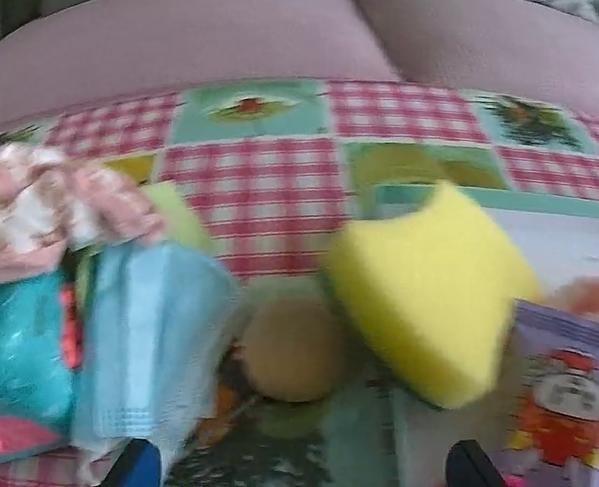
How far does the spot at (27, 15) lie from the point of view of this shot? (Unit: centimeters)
roughly 73.8 cm
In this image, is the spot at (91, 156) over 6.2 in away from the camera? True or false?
true
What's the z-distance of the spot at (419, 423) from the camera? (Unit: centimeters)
roughly 17.1 cm
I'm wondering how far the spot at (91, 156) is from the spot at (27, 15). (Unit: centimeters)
roughly 78.2 cm
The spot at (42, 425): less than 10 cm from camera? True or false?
false
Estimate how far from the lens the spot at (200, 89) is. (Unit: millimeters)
roughly 367 mm
